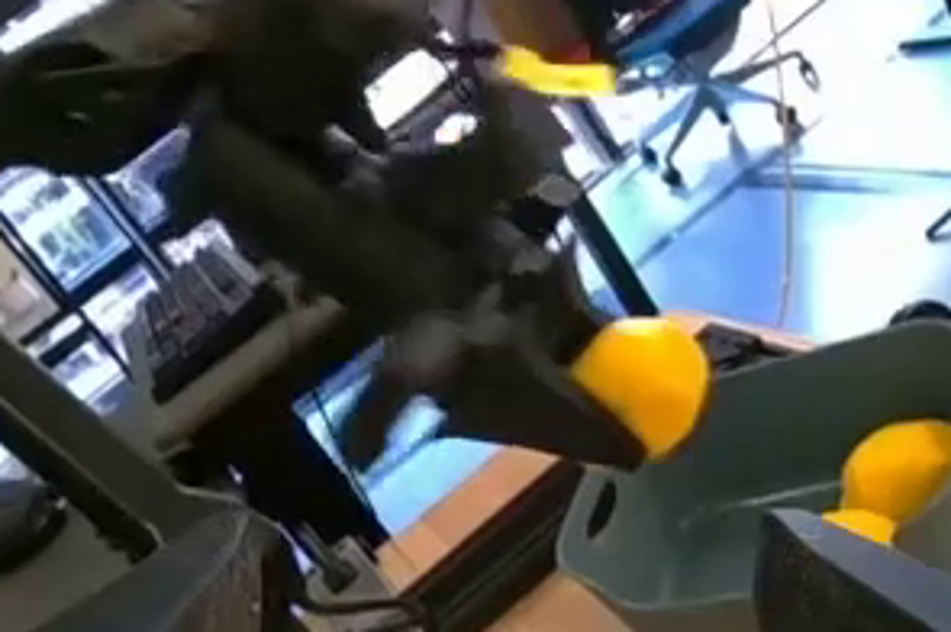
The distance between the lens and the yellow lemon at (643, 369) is 16 in.
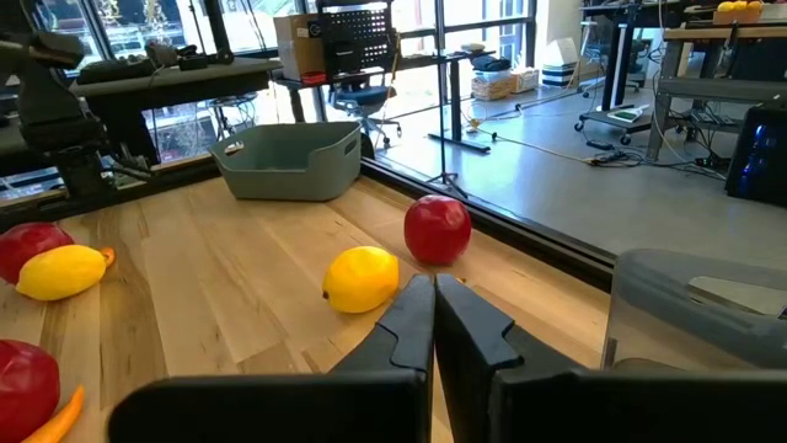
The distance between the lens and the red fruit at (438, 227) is 14 in.
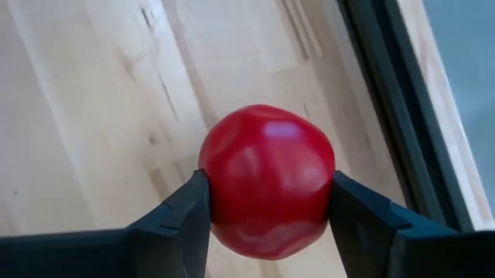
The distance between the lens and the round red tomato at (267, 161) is 4 in.
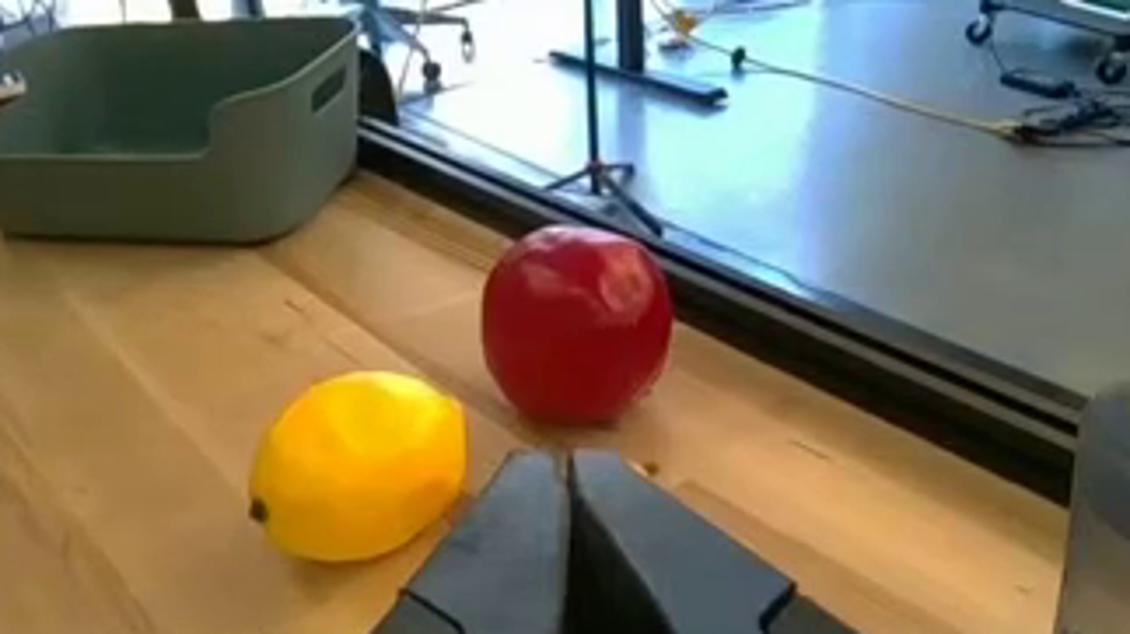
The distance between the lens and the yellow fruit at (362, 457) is 13 in.
